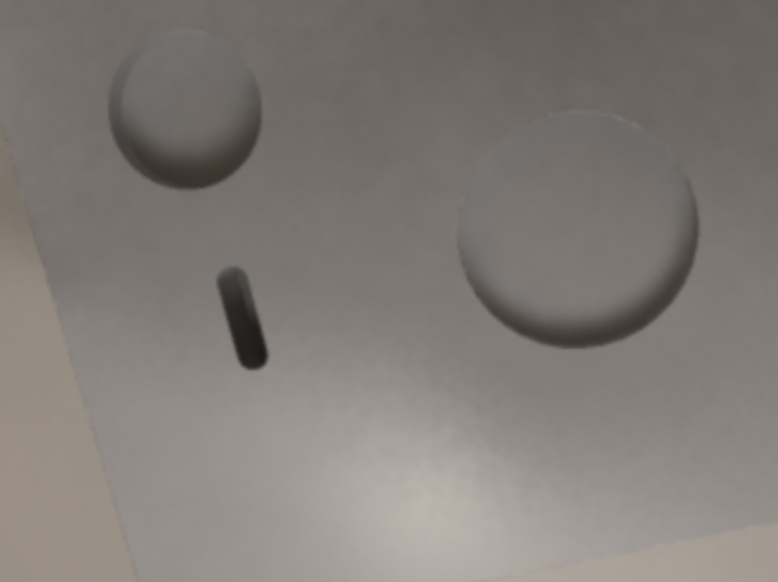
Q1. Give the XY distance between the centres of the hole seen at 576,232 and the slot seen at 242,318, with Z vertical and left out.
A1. 0.055 meters.

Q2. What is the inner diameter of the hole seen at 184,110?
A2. 0.025 meters.

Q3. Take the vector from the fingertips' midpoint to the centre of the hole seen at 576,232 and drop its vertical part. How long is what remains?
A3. 0.041 meters.

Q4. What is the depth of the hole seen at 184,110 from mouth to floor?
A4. 0.006 meters.

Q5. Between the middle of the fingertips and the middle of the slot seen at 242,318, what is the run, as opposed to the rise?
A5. 0.036 meters.

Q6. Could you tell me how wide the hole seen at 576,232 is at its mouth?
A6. 0.037 meters.

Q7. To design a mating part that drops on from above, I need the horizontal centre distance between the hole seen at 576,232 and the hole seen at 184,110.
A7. 0.064 meters.

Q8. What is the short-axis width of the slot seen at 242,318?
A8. 0.005 meters.

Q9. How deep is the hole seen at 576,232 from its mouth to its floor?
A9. 0.004 meters.

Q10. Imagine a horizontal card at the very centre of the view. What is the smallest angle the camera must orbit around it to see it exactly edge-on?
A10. 81 deg.

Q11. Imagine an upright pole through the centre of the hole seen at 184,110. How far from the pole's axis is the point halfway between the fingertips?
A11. 0.065 meters.

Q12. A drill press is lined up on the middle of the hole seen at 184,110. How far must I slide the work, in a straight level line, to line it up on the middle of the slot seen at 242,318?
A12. 0.034 meters.

